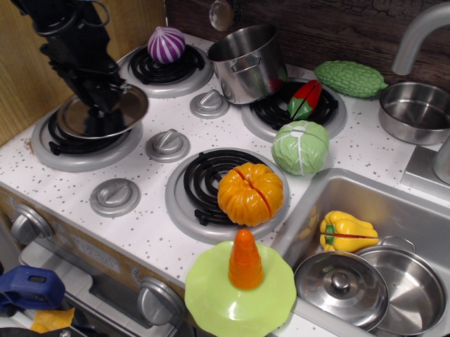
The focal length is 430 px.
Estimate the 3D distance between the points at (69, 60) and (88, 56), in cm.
1.8
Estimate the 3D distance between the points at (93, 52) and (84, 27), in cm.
2.7
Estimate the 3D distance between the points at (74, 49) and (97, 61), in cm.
2.3
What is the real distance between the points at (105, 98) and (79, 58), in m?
0.05
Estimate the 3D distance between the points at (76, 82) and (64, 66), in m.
0.02
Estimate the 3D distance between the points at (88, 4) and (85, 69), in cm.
5.7
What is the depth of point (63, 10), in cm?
36.2
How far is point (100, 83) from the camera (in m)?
0.42
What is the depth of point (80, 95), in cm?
44.9
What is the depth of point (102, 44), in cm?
41.5
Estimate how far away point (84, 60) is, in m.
0.40
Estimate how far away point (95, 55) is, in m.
0.41
